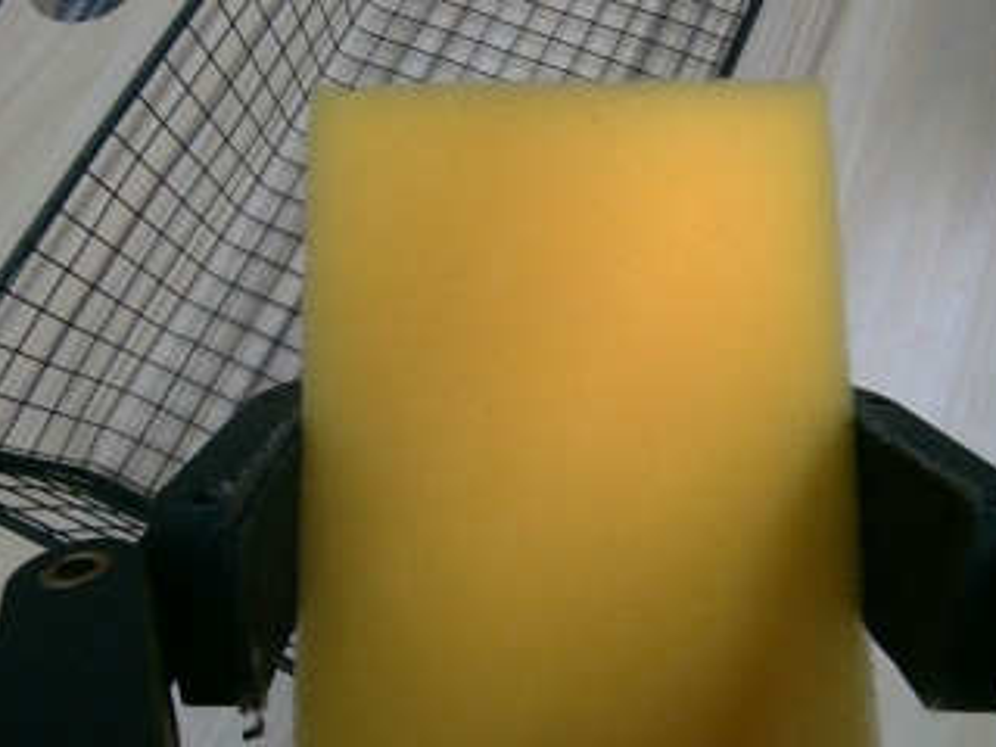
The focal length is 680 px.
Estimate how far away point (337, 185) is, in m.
0.083
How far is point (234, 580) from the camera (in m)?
0.066
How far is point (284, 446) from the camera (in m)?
0.080
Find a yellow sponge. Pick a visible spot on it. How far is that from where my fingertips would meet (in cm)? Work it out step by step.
Where the fingertips would meet: at (562, 418), depth ≈ 11.4 cm
Yellow sponge: at (580, 549), depth ≈ 7.9 cm
Forward = object depth − fingertip depth = 7.9 − 11.4 = -3.5 cm
Right of the fingertips ≈ -0.1 cm
Down from the fingertips ≈ 1.3 cm
Distance = √(forward² + right² + down²) = √((-3.5)² + (-0.1)² + 1.3²) = 3.7 cm
